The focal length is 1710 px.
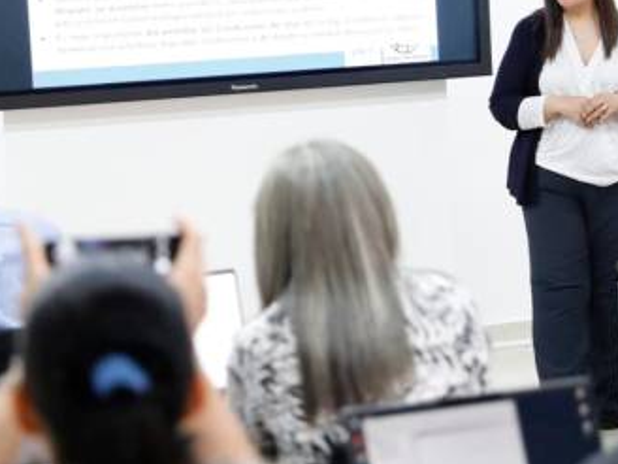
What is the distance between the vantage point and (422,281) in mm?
2645

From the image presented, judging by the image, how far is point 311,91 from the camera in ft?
21.6

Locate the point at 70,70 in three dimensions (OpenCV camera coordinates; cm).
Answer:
(-87, -59, 628)

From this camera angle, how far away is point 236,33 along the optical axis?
6.43 metres

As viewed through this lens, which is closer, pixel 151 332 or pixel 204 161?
pixel 151 332

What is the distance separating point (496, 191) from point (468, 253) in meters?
0.30

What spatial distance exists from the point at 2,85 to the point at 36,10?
299mm

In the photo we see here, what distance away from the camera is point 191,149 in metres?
6.50

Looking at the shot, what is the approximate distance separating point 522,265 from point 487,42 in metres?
1.25

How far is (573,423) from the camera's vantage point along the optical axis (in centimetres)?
223

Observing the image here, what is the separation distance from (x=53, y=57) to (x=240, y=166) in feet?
2.76

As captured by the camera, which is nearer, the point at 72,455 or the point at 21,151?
the point at 72,455

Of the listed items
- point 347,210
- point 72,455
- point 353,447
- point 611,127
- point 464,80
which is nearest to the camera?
point 72,455

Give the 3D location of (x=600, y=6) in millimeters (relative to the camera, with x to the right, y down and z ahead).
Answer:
(968, -749, 5714)

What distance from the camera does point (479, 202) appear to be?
24.4 ft

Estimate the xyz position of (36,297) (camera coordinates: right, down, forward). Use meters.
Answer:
(-0.25, 0.06, 1.56)

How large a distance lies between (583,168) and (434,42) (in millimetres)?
1144

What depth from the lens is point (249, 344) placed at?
8.38 feet

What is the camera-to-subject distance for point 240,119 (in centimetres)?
655

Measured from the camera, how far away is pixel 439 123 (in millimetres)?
6719

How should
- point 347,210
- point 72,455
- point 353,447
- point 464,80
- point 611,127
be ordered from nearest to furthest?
1. point 72,455
2. point 353,447
3. point 347,210
4. point 611,127
5. point 464,80

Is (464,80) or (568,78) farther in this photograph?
(464,80)

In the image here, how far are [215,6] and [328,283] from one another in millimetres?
3985
